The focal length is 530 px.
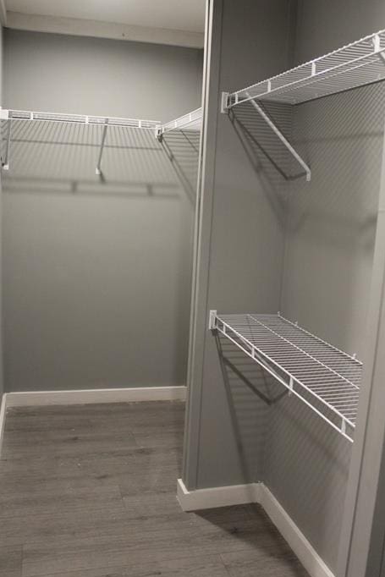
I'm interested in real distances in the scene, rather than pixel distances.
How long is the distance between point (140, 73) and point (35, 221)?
44.0 inches

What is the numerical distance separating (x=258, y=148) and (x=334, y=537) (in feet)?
5.03

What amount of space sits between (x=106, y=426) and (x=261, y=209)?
1702 mm

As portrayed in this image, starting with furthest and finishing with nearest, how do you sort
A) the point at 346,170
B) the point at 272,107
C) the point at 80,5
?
the point at 80,5 > the point at 272,107 > the point at 346,170

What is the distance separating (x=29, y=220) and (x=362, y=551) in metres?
2.68

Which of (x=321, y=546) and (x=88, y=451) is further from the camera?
(x=88, y=451)

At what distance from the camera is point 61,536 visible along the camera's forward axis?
2.17m

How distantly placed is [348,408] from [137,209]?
221 centimetres

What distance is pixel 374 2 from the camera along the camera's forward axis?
5.41ft

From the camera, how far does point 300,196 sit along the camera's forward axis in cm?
217

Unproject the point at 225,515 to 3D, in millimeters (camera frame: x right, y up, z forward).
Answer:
(148, -1021, 2372)

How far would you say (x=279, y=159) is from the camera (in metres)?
2.24

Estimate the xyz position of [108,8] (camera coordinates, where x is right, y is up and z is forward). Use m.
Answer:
(-0.45, 1.51, 2.83)

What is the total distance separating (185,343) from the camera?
11.8 ft

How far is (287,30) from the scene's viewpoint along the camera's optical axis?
2.16m

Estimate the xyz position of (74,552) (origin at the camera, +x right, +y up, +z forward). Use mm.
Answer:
(-467, -1043, 2080)

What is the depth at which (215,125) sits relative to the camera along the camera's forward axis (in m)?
2.16

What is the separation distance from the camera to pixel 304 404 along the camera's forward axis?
212cm

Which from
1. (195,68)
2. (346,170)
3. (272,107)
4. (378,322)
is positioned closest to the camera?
(378,322)

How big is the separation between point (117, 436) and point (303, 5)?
239cm

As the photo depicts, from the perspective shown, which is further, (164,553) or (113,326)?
(113,326)

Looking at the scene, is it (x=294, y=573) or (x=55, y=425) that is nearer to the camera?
(x=294, y=573)

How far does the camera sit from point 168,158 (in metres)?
3.38
